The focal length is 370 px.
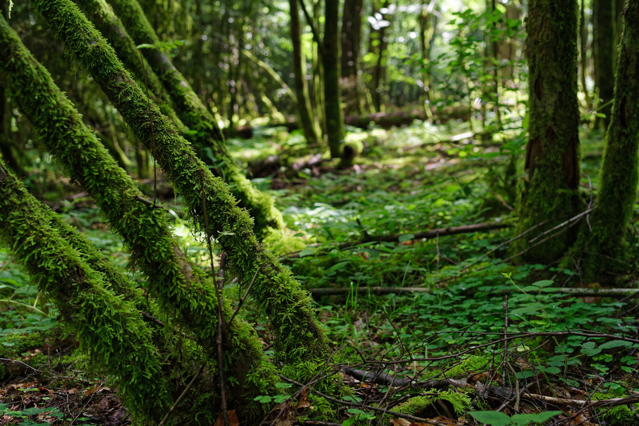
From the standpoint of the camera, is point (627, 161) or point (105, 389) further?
point (627, 161)

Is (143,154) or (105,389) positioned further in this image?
(143,154)

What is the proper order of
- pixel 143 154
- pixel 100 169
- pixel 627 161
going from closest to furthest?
1. pixel 100 169
2. pixel 627 161
3. pixel 143 154

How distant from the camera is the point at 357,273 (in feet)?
11.3

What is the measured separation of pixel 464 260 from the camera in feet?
12.7

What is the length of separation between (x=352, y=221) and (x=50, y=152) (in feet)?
11.5

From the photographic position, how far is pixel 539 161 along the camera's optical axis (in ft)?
11.4

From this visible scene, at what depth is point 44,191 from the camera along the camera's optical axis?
836cm

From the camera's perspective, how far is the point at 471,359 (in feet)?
7.14

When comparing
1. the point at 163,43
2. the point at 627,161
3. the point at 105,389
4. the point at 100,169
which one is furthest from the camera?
the point at 163,43

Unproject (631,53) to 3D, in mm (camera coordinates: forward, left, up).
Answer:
(2759, -2318, 1187)

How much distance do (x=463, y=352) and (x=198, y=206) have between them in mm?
1538

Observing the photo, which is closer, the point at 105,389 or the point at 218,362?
the point at 218,362

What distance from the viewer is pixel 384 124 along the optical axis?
14.8m

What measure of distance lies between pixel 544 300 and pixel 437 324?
81 centimetres

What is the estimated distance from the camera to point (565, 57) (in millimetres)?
3240

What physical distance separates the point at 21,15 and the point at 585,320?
10.2 metres

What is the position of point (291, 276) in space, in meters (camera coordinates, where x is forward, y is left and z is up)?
(1.93, 0.14, -0.33)

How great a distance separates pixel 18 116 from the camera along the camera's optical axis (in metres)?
8.30

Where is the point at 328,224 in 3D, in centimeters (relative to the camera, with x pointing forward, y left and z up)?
(432, -11, -13)

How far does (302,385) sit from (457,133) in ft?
41.0

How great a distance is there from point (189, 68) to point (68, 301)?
9340 millimetres

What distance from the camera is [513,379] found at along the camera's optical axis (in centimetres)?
203
